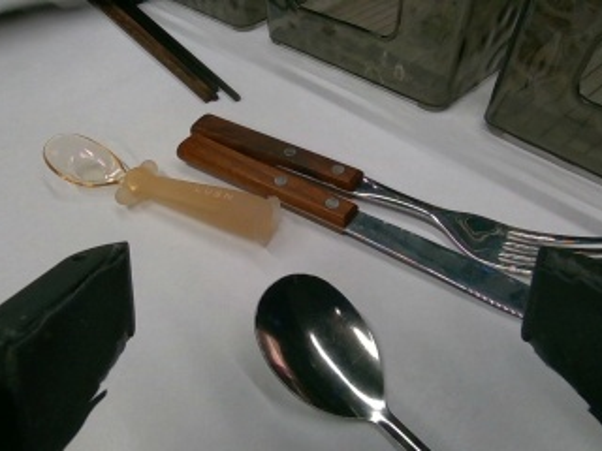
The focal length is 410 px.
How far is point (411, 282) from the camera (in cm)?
15.6
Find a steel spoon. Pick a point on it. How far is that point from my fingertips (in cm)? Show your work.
Where the fingertips would meet: pixel (317, 249), depth ≈ 11.2 cm
Steel spoon: pixel (320, 354), depth ≈ 12.7 cm
Ahead = object depth − fingertip depth = 12.7 − 11.2 = 1.5 cm
Right of the fingertips ≈ 0.2 cm
Down from the fingertips ≈ 3.4 cm
Distance = √(ahead² + right² + down²) = √(1.5² + 0.2² + 3.4²) = 3.7 cm
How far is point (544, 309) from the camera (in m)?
0.082
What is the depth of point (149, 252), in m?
0.177
